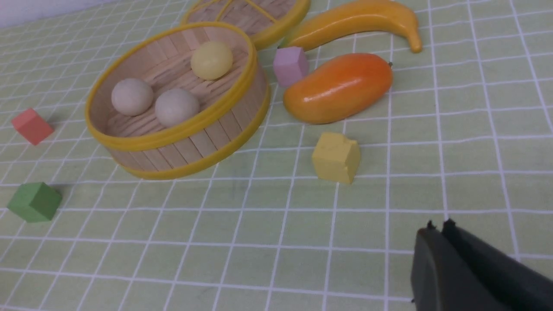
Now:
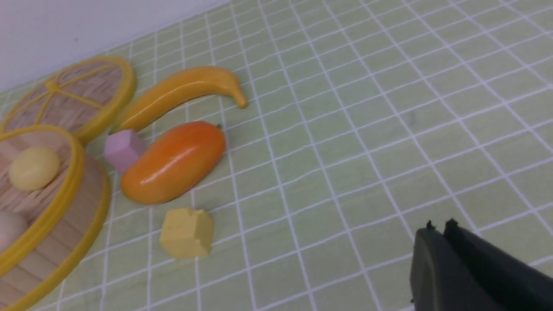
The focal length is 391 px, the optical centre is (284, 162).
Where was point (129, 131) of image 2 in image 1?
[299, 49]
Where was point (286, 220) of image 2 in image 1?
[438, 178]
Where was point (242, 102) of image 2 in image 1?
[416, 46]
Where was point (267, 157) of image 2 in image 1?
[431, 109]
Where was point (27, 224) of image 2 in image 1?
[199, 106]
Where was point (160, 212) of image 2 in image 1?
[311, 131]
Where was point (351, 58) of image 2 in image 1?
out of view
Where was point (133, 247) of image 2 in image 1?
[281, 155]
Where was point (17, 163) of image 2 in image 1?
[200, 52]
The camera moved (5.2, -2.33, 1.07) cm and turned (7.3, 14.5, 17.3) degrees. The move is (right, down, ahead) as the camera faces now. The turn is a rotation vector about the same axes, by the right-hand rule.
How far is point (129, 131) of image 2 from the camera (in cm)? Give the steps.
In image 1: (299, 49)
Lens distortion: small
With the camera's turn undone = (299, 49) rotated by (-7.3, -14.5, -17.3) degrees = (174, 114)
Parallax in x = 174 - 129 = 45 px
Pixels from centre = 174 - 284 = -110 px
Depth = (focal length * move right - pixels from centre * move ahead) / parallax = (391 * 5.2 - (-110) * 1.07) / 45 = (2033.2 - (-117.7)) / 45 = 2150.9 / 45 = 47.8 cm
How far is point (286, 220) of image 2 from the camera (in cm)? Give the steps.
In image 1: (438, 178)
Lens distortion: small
With the camera's turn undone = (438, 178) rotated by (-7.3, -14.5, -17.3) degrees = (339, 195)
Parallax in x = 339 - 286 = 53 px
Pixels from centre = 339 - 284 = 55 px
Depth = (focal length * move right - pixels from centre * move ahead) / parallax = (391 * 5.2 - 55 * 1.07) / 53 = (2033.2 - 58.85) / 53 = 1974.35 / 53 = 37.3 cm
